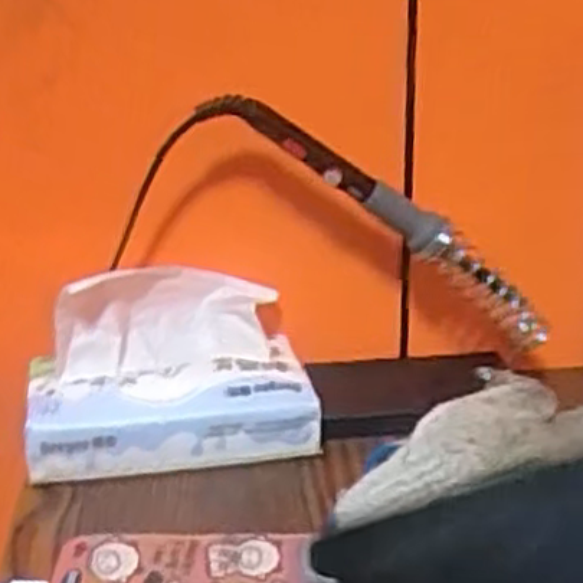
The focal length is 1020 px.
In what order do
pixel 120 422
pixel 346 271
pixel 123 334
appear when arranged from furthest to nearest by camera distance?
pixel 346 271 → pixel 123 334 → pixel 120 422

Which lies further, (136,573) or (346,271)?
(346,271)

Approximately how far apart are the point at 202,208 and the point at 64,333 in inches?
4.24

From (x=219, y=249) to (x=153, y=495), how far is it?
16.6cm

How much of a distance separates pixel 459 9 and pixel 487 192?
0.21m

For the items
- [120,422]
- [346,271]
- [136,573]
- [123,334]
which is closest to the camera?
[136,573]

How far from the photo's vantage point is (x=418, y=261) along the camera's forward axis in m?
0.55

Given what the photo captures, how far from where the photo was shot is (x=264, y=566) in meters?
0.43

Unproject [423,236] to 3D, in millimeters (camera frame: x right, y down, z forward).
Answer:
(66, -27, 532)

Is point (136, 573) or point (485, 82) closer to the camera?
point (136, 573)

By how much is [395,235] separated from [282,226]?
0.07m

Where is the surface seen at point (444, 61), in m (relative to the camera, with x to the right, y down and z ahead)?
(0.084, -0.128, 0.597)

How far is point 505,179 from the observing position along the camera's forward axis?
0.71 m

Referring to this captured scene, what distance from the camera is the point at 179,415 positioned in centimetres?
50.1

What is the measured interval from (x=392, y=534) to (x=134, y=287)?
0.45 meters

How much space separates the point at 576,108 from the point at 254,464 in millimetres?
281

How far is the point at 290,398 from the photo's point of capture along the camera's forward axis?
519mm

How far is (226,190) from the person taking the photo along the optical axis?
57.2 centimetres

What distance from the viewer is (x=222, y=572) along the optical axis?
0.43 metres

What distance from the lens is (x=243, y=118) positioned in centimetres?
52.6

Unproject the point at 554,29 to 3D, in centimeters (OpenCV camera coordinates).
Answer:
(13.1, -13.1, 54.5)

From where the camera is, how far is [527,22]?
1.763ft
